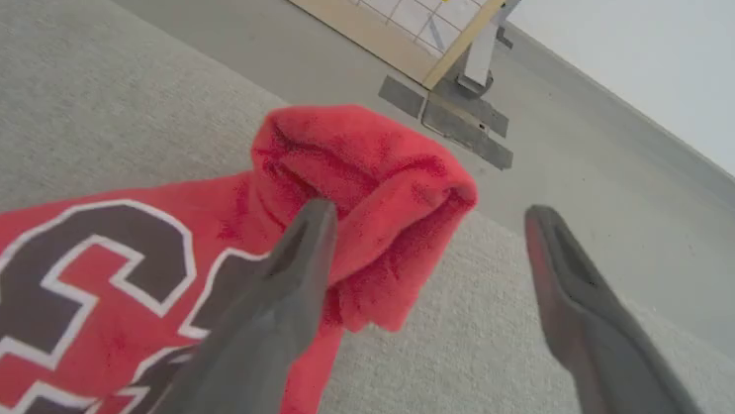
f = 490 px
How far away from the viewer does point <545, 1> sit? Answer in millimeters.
708
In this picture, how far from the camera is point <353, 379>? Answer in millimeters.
178
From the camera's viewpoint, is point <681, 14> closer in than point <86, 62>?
no
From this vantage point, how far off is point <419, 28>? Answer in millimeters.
622
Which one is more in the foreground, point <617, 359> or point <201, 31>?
point <617, 359>
